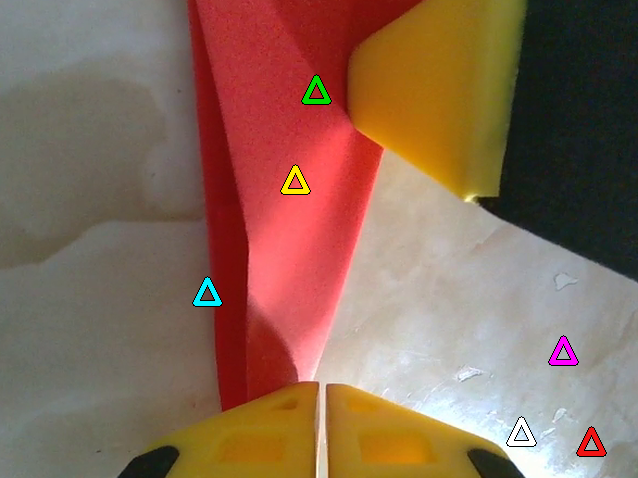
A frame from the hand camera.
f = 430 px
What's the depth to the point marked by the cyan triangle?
0.085 m
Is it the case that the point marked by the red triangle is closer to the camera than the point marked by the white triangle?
no
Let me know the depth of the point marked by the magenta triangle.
0.172 m
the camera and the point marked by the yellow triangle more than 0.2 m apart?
no
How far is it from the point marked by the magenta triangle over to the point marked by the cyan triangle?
0.154 m
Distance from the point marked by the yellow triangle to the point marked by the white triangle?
0.154 m
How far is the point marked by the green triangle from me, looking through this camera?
0.083 m
